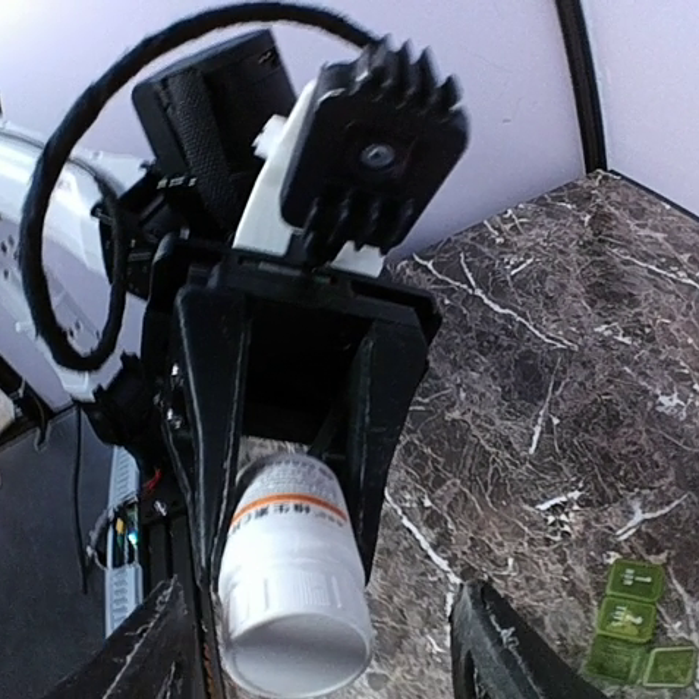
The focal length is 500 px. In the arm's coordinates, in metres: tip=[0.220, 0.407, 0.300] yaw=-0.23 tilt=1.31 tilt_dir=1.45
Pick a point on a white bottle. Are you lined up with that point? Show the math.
White bottle: pixel (296, 641)
Going straight down, the gripper lands at: (325, 607)
Error right in the image ~ -0.002 m
Error up in the image ~ -0.009 m
Image right, in the arm's axes = (cos(yaw), sin(yaw)) = (cos(-0.23), sin(-0.23)) = (0.974, -0.228)
Image up, in the arm's axes = (-sin(yaw), cos(yaw)) = (0.228, 0.974)
Move = error right * image right + error up * image up = -0.002 * (0.974, -0.228) + (-0.009) * (0.228, 0.974) = (-0.004, -0.008) m
New position = tip + move = (0.220, 0.407) + (-0.004, -0.008) = (0.216, 0.399) m
Distance to move = sqrt((-0.004)**2 + (-0.008)**2) = 0.009 m
Lined up (within 0.02 m)? 0.009 < 0.02, so yes
